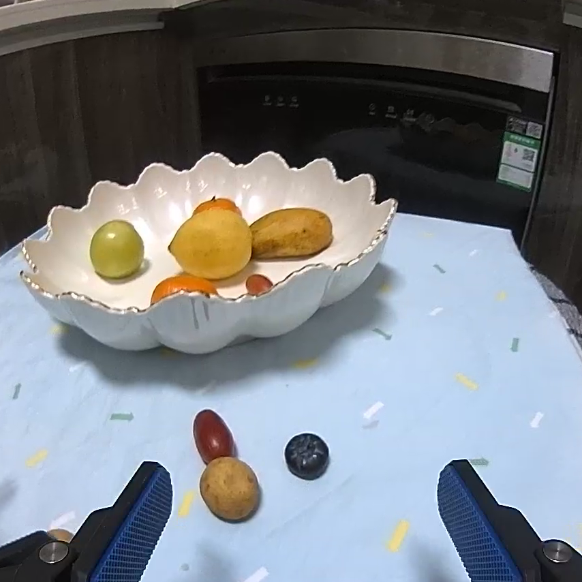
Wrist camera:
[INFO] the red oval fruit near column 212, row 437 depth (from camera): 196 millimeters
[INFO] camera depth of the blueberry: 192 millimeters
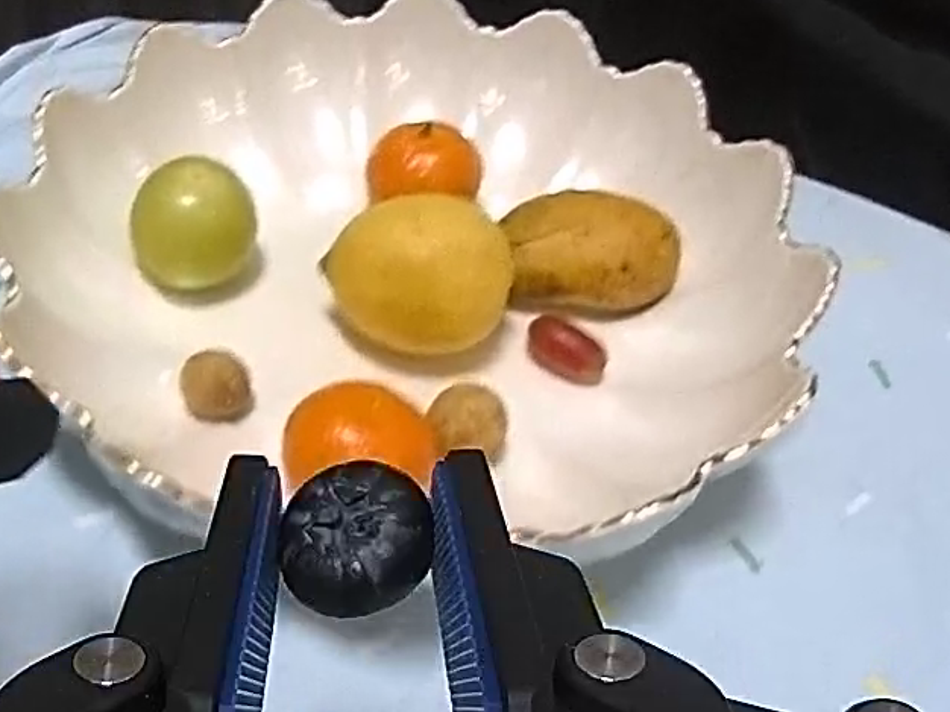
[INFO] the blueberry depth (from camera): 114 millimeters
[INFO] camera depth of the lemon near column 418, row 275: 301 millimeters
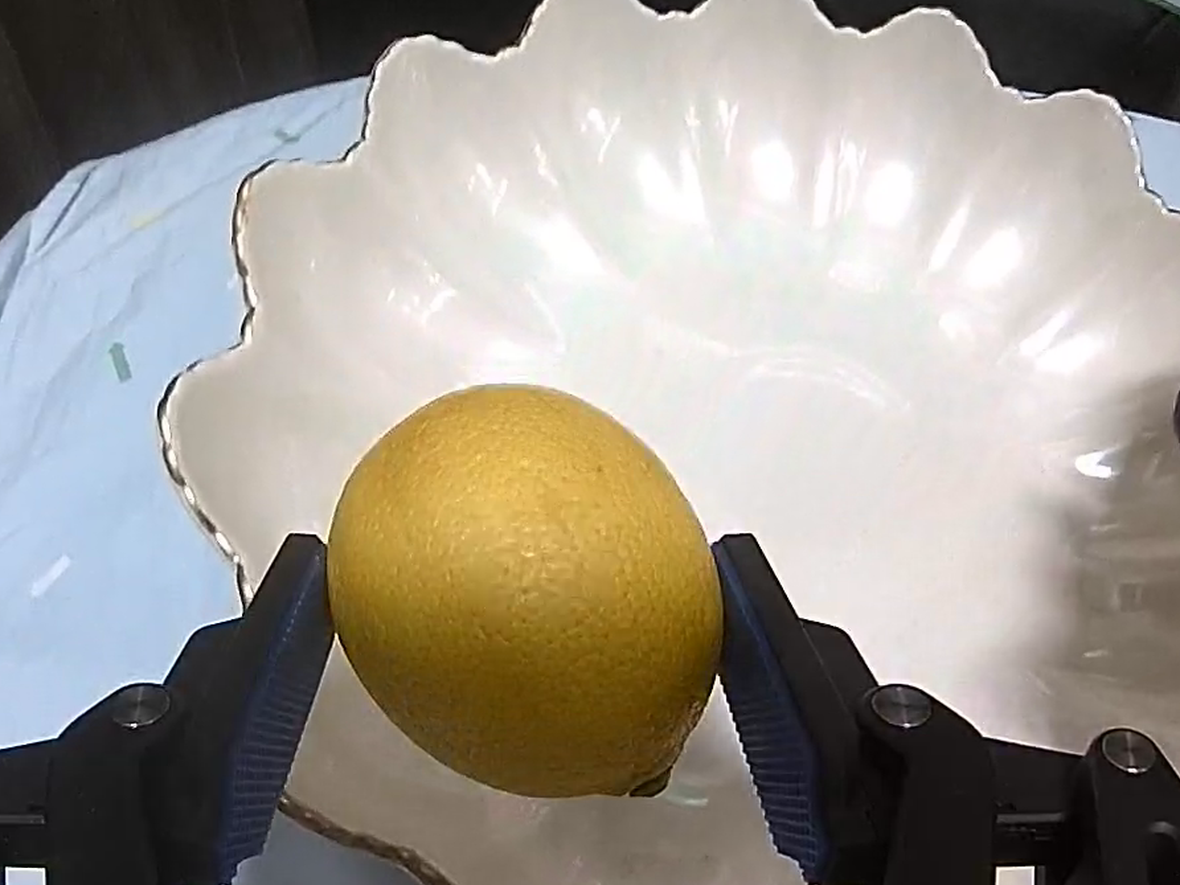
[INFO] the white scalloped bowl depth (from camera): 236 millimeters
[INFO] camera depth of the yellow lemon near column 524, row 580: 89 millimeters
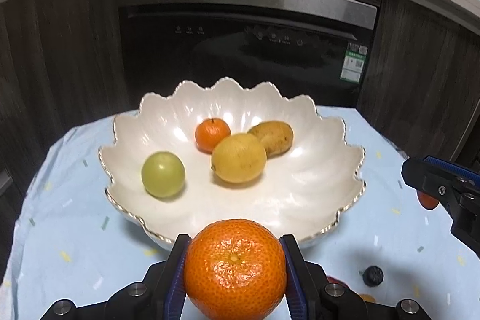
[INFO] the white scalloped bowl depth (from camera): 299 millimeters
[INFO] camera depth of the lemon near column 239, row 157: 268 millimeters
